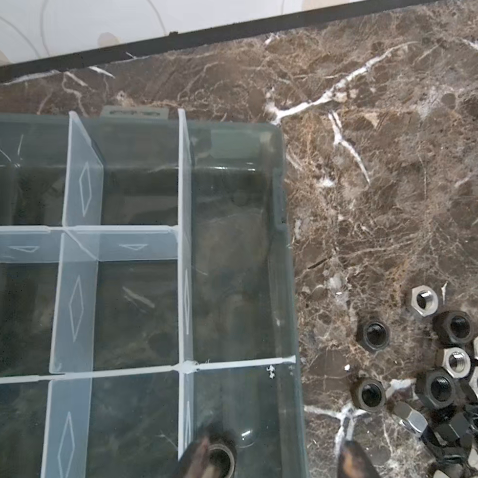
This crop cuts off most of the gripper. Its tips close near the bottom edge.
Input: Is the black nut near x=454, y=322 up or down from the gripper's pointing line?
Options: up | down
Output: down
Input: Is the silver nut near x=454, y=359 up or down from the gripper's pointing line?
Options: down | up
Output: down
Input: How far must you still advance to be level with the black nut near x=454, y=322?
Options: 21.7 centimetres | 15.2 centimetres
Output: 15.2 centimetres
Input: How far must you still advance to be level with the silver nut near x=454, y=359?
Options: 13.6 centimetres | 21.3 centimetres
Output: 13.6 centimetres
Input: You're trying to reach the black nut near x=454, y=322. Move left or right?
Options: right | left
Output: right
